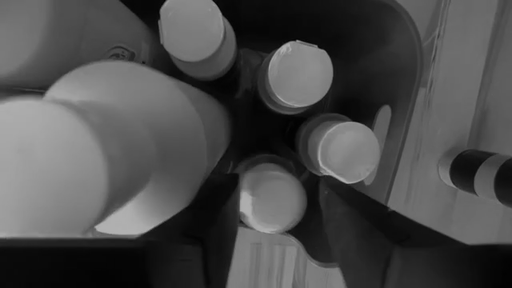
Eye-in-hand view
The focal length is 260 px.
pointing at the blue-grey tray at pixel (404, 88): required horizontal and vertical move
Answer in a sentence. Correction is 0.066 meters to the right and 0.038 meters up.
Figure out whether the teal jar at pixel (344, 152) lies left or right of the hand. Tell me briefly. Going by the photo, right.
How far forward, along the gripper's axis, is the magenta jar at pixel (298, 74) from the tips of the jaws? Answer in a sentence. I'd say 0.013 meters.
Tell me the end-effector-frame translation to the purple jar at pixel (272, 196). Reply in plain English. 0.004 meters to the left, 0.002 meters down and 0.001 meters back in the gripper frame.
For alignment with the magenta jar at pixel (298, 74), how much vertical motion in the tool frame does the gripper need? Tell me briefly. Looks like 0.047 meters up.
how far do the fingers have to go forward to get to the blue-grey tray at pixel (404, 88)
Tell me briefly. Approx. 0.040 meters.
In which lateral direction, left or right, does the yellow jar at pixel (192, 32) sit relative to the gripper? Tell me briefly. Looks like left.
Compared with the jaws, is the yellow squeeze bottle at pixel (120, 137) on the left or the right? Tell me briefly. Left, judging by the image.
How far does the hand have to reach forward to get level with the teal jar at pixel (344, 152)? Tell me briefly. Looks like 0.007 meters.
